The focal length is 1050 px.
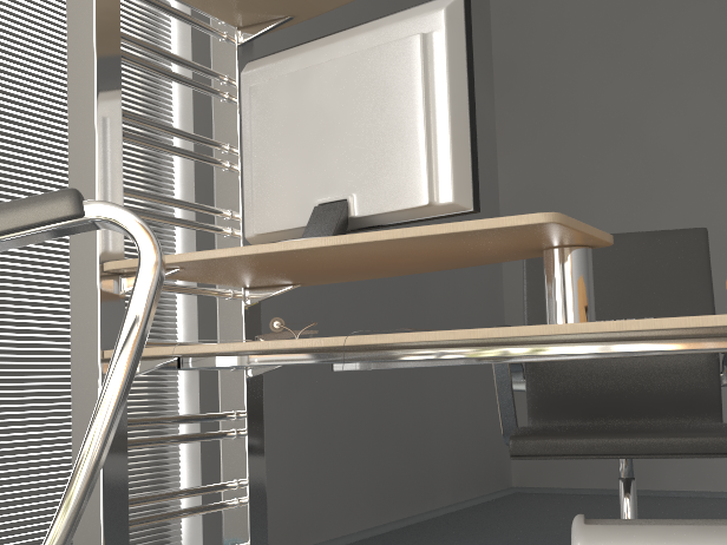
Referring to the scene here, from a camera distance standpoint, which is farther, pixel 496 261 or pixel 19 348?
pixel 19 348

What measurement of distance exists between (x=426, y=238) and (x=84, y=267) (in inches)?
26.3

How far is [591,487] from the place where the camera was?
19.7 ft

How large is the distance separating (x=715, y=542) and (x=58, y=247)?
7.07ft

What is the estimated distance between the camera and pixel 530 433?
7.62ft

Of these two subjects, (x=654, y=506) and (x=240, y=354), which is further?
(x=654, y=506)

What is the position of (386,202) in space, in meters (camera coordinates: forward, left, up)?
(1.79, -0.04, 0.12)

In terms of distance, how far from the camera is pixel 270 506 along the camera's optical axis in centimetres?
387

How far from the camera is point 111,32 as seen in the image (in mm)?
1954

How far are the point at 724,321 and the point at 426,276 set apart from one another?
3969 mm

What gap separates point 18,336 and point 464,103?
1688mm

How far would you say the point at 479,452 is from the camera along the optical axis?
579 cm

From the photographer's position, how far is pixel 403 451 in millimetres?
4925

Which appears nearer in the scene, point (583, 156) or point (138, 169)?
point (138, 169)

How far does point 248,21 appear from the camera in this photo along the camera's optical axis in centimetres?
230

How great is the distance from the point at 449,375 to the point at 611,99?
1925 millimetres

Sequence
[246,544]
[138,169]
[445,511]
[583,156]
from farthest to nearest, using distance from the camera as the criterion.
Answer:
[583,156], [445,511], [138,169], [246,544]

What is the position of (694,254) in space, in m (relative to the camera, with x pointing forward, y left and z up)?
(2.82, -0.87, 0.05)

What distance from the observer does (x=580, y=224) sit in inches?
62.4

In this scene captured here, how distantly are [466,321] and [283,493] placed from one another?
82.3 inches

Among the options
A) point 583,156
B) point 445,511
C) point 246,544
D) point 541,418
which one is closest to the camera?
point 246,544

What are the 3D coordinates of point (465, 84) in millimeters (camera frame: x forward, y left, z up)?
(1757, -168, 311)

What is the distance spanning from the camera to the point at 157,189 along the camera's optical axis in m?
3.53
